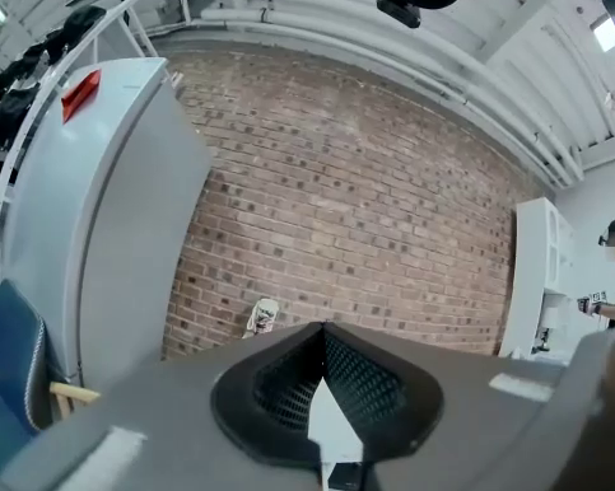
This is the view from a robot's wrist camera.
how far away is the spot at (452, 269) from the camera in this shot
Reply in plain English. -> 96.4 cm or so.
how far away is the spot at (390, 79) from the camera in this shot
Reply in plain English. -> 100.8 cm or so.
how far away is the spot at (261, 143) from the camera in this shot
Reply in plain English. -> 89.1 cm or so.
